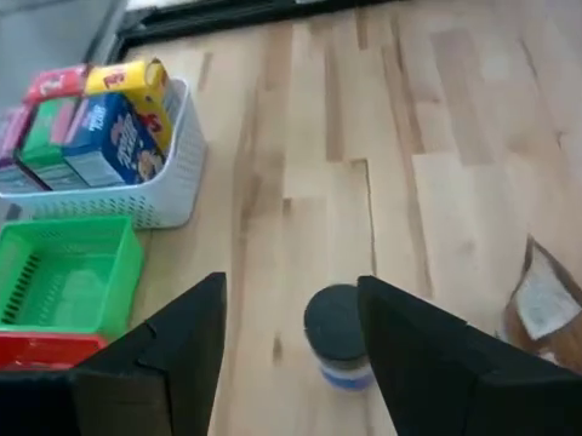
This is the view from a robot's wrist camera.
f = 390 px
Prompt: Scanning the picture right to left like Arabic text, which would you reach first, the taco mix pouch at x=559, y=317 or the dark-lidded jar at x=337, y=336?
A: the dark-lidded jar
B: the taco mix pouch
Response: B

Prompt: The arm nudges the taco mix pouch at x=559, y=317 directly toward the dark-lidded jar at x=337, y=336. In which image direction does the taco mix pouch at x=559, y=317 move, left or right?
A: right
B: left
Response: B

